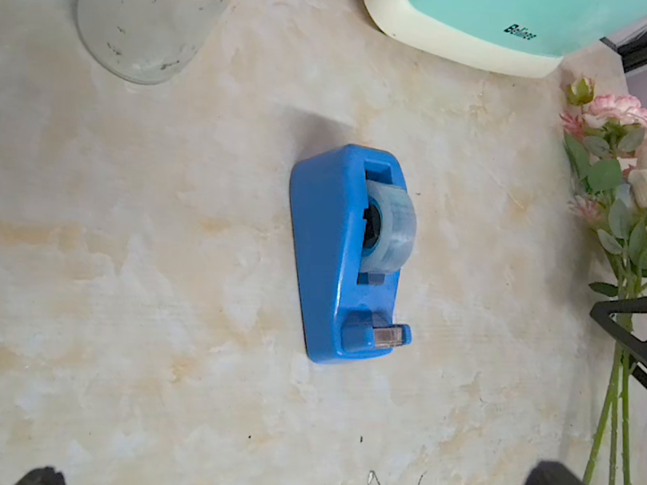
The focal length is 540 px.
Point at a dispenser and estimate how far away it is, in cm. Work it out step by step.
Pixel: (352, 249)
Endpoints: (295, 258), (412, 248)
Size in pixels = sqrt((412 - 295)**2 + (258 - 248)**2) = 117 px
Actual size ~ 6.9 cm
Depth = focal length * actual size / size in pixels = 540 * 6.9 / 117 = 31.8 cm
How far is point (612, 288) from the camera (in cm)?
54.9
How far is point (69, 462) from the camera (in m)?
0.231
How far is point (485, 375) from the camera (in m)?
0.414
